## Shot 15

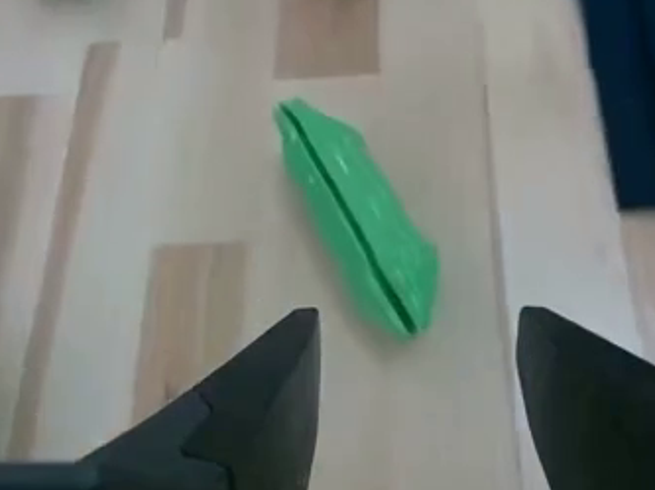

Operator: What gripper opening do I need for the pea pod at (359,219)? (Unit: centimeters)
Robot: Roughly 2.9 centimetres.
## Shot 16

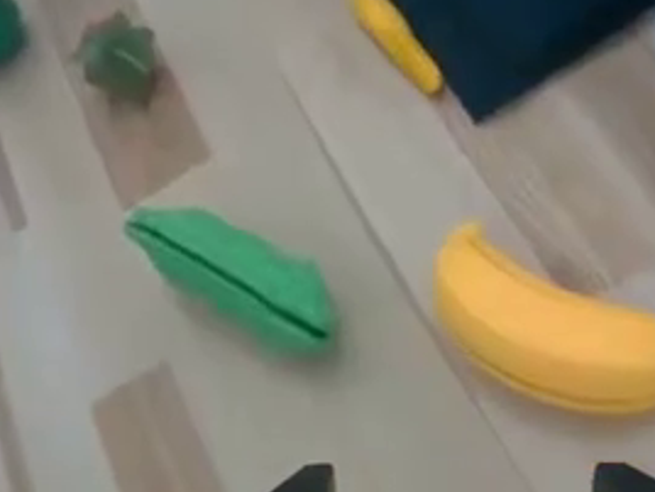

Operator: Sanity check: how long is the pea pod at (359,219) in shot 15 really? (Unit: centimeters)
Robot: Roughly 9.3 centimetres.
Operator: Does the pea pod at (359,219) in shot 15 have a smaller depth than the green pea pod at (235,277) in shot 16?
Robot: Yep.
